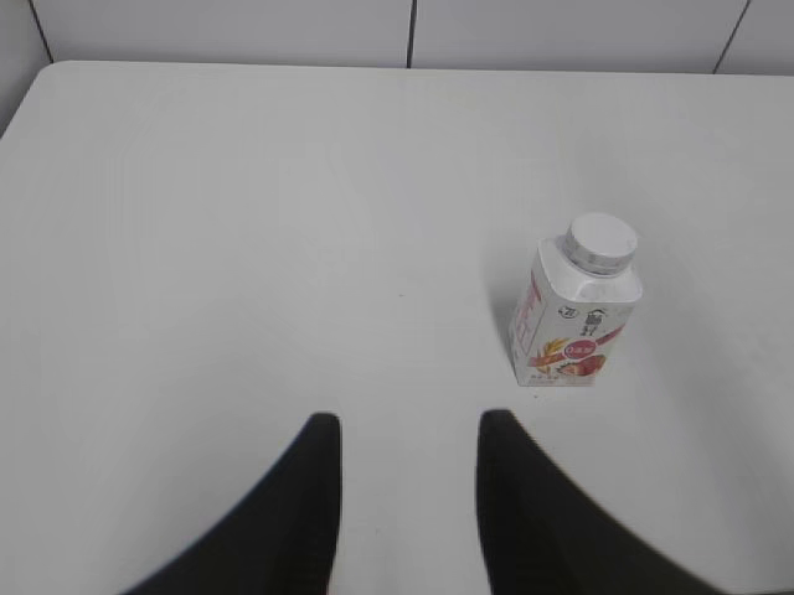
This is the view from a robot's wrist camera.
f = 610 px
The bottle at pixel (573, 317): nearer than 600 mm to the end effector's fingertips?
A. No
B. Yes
B. Yes
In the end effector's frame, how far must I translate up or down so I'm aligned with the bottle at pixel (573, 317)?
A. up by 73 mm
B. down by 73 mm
B. down by 73 mm
